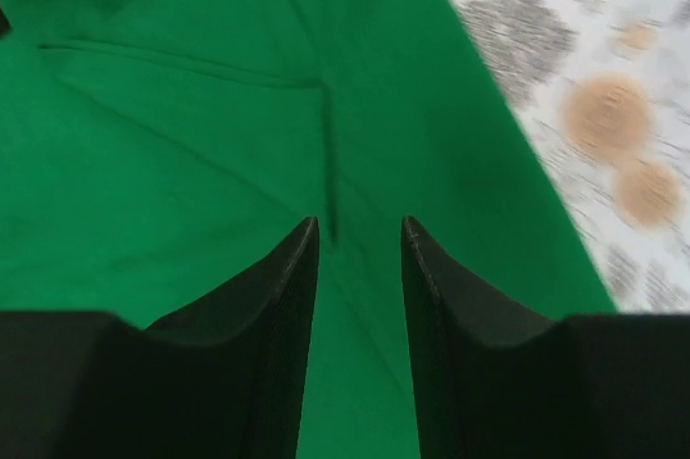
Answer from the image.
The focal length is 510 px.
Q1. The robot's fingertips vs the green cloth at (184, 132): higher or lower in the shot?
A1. In the shot, the robot's fingertips appear lower than the green cloth at (184, 132).

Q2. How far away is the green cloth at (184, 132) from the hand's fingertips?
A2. Distance from the fingertips to the green cloth at (184, 132): 167 millimeters.

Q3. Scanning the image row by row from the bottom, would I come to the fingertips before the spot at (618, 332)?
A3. No.

